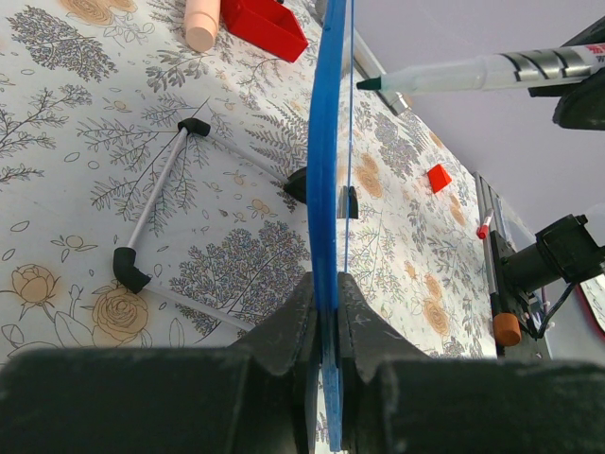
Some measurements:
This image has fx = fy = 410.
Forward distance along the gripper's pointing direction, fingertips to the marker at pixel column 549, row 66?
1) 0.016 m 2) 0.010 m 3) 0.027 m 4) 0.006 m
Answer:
3)
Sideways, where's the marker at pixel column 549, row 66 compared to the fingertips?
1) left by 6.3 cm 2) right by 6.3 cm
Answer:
2)
